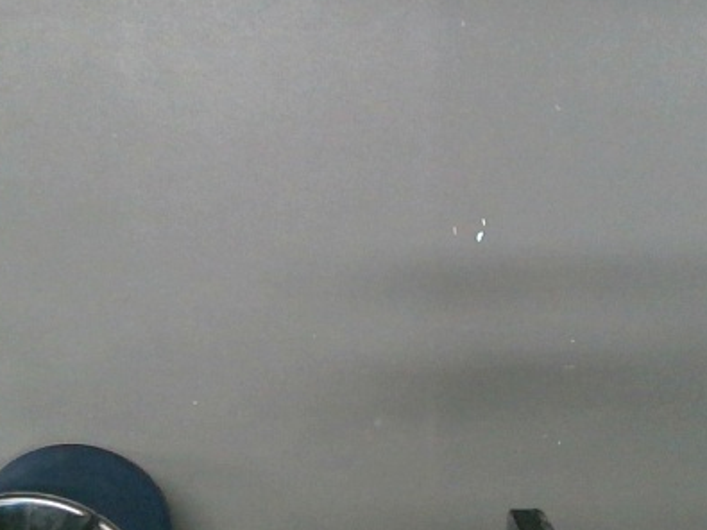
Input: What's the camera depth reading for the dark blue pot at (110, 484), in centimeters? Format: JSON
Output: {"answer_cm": 51.3}
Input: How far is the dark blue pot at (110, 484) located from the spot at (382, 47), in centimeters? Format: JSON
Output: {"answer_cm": 37.6}
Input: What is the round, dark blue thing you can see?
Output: Possibly a pot, partly out of view
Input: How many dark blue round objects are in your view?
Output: One
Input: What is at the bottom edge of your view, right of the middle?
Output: It is a small black piece, probably the tip of my own gripper.
